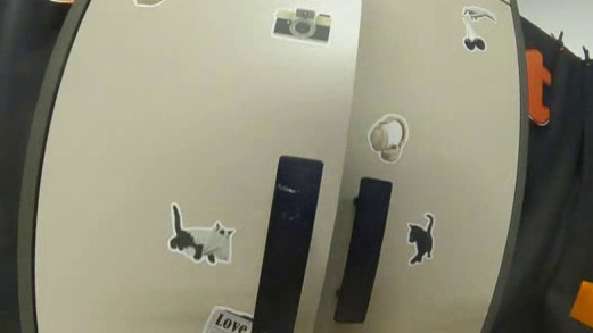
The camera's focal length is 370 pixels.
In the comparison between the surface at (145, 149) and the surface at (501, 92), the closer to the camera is the surface at (145, 149).
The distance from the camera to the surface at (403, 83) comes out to 316 mm.
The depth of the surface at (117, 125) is 255 mm.
